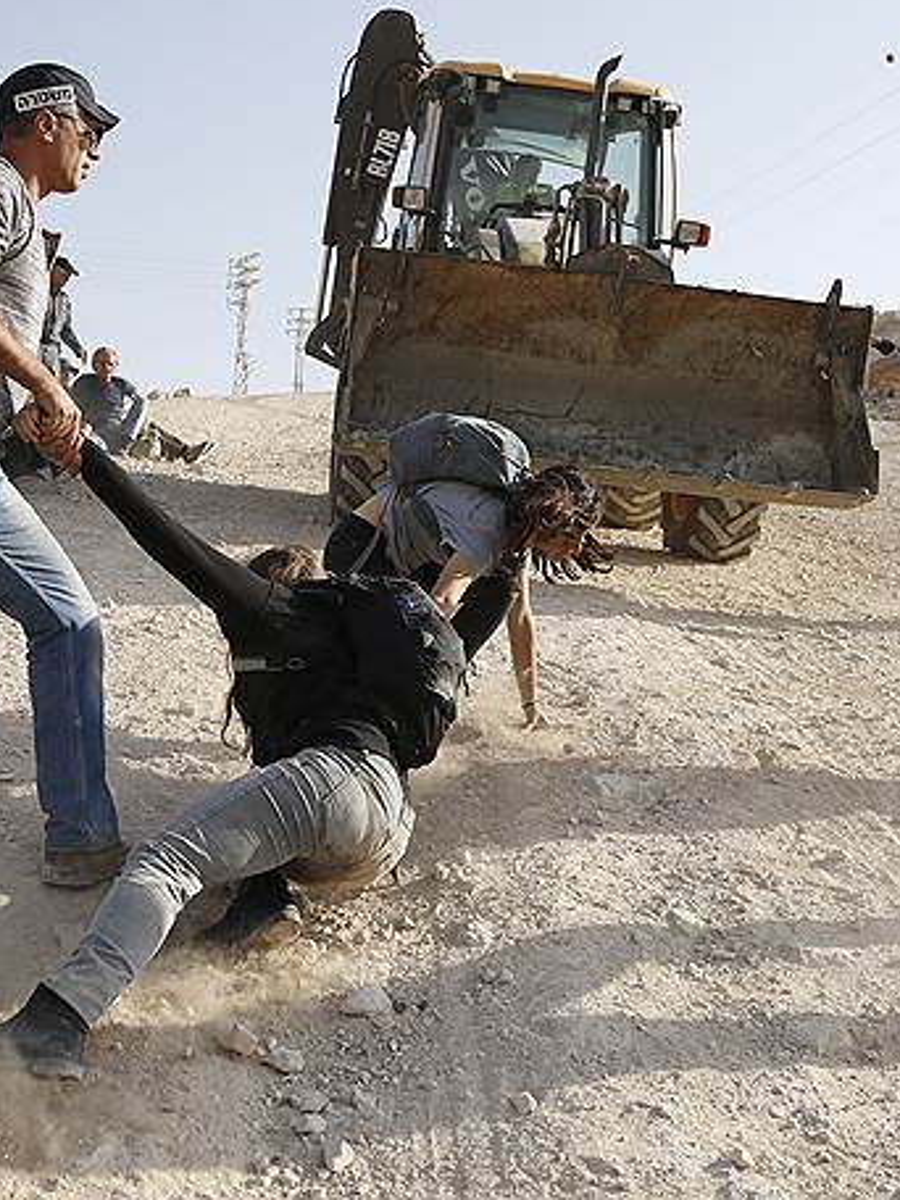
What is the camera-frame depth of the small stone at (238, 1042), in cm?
298.4
